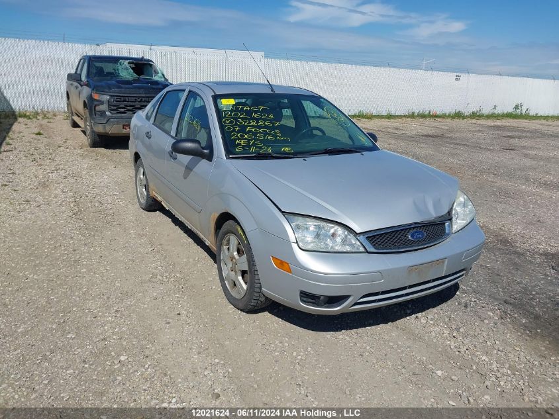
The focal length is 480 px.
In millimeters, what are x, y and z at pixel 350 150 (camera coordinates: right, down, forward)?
(651, -544, 4457)

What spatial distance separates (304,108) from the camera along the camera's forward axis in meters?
4.83

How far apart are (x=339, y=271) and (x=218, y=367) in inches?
39.3

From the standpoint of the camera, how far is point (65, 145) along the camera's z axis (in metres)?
10.8

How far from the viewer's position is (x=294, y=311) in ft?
12.6

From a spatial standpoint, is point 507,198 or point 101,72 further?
point 101,72

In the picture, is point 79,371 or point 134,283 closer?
point 79,371

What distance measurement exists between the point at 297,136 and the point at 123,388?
8.53 ft

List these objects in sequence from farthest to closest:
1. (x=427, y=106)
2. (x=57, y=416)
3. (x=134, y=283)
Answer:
1. (x=427, y=106)
2. (x=134, y=283)
3. (x=57, y=416)

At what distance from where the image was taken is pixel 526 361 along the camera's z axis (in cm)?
325

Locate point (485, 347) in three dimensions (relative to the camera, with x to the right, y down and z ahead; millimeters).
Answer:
(1448, 975, 3399)

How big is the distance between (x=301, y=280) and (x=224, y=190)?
104 centimetres

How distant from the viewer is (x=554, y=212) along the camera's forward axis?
6.88 meters

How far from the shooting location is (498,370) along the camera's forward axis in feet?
10.3

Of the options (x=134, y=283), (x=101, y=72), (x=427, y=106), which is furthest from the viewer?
(x=427, y=106)

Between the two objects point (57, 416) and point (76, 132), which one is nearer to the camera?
point (57, 416)

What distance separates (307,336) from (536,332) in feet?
5.63

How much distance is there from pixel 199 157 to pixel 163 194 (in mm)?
1179

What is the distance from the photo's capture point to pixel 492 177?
30.6 ft

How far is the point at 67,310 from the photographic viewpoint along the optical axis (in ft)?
12.3

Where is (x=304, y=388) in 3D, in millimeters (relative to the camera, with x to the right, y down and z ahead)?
(151, 1089, 2940)

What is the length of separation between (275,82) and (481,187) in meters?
14.6

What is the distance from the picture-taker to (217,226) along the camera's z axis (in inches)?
155
